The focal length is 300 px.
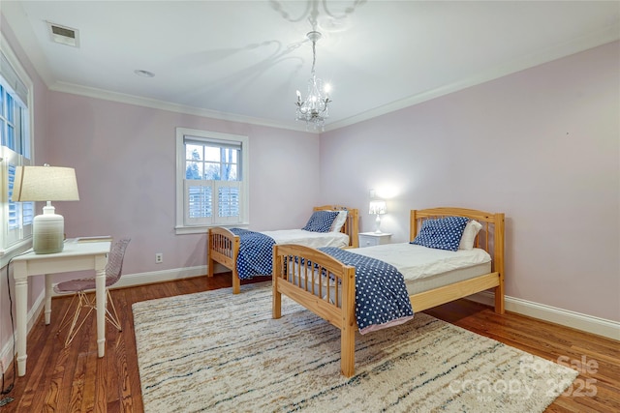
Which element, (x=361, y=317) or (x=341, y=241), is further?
(x=341, y=241)

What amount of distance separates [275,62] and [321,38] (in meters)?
0.61

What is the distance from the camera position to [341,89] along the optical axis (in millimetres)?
3654

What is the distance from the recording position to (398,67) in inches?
119

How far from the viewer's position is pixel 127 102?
3887mm

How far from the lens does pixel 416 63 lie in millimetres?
2941

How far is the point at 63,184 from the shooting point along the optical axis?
2123 mm

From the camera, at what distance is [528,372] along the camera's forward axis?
197 cm

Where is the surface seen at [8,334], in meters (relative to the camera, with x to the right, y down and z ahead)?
(-2.09, 0.89, 2.08)

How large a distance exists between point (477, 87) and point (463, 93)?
0.50ft

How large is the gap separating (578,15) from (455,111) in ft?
4.44

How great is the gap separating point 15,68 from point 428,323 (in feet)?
13.1

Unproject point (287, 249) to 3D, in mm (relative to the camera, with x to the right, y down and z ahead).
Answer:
(-204, 382, 2689)

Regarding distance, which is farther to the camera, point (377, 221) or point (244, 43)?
point (377, 221)

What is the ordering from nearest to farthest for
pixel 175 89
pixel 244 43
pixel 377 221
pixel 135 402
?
pixel 135 402, pixel 244 43, pixel 175 89, pixel 377 221

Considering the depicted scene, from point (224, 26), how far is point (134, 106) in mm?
2322

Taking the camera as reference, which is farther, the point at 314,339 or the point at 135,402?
the point at 314,339

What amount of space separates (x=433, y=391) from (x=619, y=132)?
250cm

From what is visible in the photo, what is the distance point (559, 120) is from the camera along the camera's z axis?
107 inches

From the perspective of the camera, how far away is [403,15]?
86.3 inches

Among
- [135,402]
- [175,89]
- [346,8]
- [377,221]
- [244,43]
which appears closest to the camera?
[135,402]

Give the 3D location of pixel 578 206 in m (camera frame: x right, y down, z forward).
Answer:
(2.34, 0.00, 2.61)

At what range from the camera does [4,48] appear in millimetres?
2049
